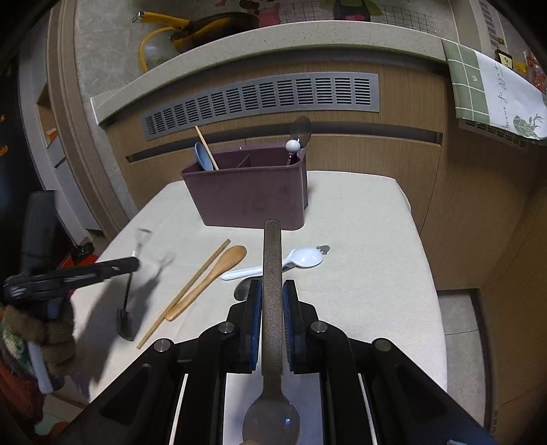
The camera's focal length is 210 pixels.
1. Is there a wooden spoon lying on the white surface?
Yes, there is.
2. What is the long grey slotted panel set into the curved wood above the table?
A vent grille
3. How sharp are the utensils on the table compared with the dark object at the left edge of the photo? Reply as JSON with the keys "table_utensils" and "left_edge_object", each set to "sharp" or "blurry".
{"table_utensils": "sharp", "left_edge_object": "blurry"}
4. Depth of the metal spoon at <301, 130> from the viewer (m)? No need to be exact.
around 0.28 m
